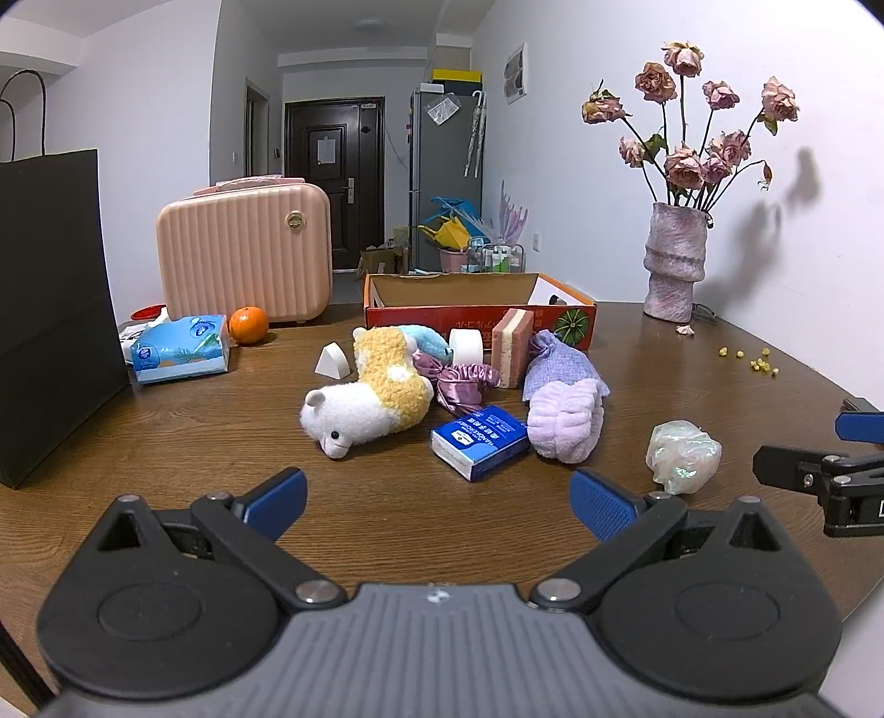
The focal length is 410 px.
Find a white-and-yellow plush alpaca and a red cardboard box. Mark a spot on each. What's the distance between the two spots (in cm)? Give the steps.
White-and-yellow plush alpaca: at (371, 398), depth: about 35.2 cm
Red cardboard box: at (575, 321), depth: about 56.5 cm
Gap across the image: about 26.8 cm
Depth gap = 56.5 - 35.2 = 21.3 cm
Total distance = sqrt(gap across the image^2 + depth gap^2) = sqrt(26.8^2 + 21.3^2) = 34.2 cm
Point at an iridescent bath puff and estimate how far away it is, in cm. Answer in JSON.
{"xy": [683, 456], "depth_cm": 27.5}
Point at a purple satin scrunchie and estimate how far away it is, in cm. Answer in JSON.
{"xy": [459, 381], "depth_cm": 38.8}
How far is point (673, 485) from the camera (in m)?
0.283
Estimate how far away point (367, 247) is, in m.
4.788
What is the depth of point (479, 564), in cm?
24.6
